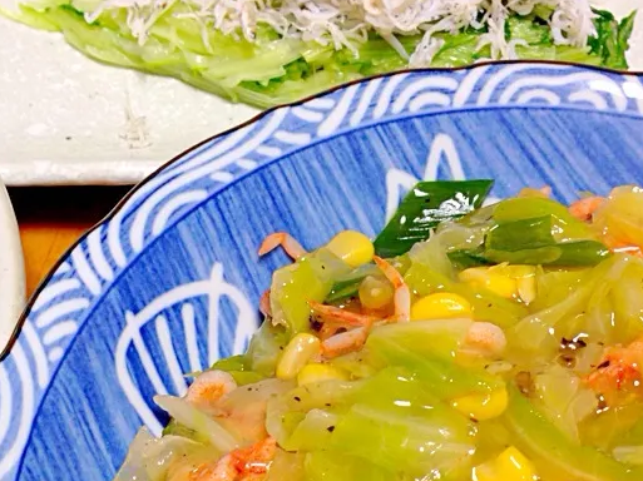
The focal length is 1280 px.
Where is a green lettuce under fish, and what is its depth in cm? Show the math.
Location: (282, 55)
Edges: (1, 10), (623, 60)
Size in the image = √((623 - 1)² + (60 - 10)²) = 624 px
True size ≈ 14.5 cm
Depth = focal length · true size / size in the image = 1280 · 14.5 / 624 = 29.7 cm
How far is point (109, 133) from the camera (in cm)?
28.4
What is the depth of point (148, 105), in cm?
29.2
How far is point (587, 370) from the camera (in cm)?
18.5
